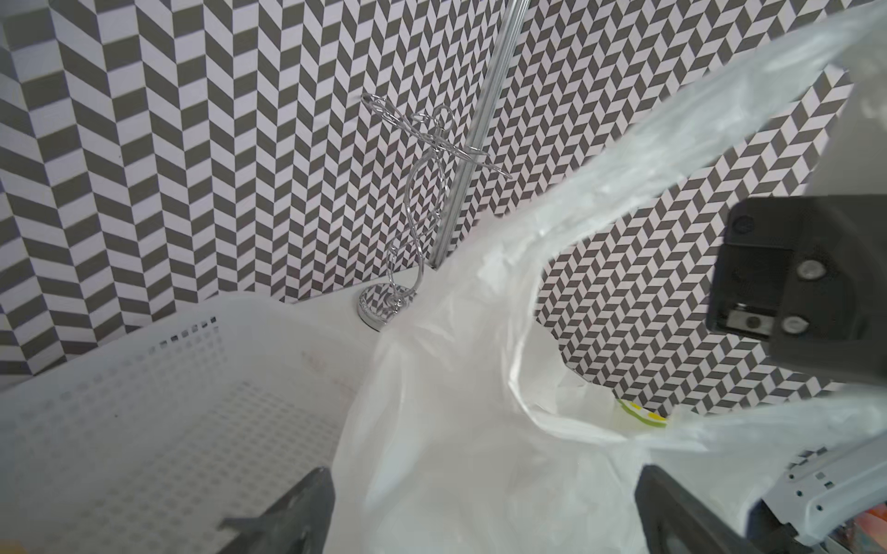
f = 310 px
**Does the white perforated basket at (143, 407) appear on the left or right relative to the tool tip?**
Left.

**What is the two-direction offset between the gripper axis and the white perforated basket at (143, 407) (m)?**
0.337 metres left, 0.159 metres down.

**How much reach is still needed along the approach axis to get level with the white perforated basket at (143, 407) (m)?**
0.177 metres.

